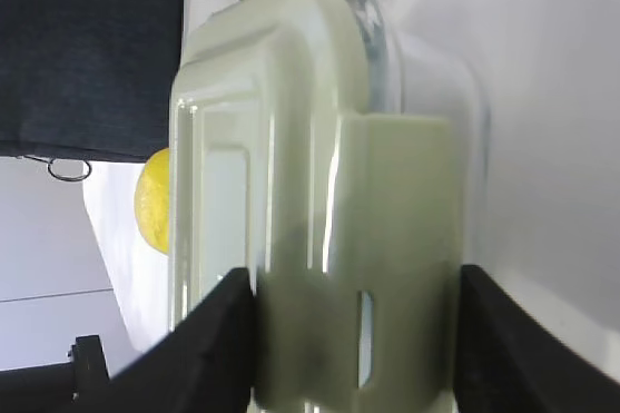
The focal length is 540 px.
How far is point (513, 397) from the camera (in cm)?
7.9
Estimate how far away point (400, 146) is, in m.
0.098
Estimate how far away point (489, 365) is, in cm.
9.1
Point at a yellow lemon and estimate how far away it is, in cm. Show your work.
Pixel: (151, 187)
Edges: (151, 156), (151, 245)
Span in the image = 245 - 156 = 89 px
Actual span ≈ 5.0 cm
Depth = focal length × actual span / span in the image = 540 × 5.0 / 89 = 30.3 cm
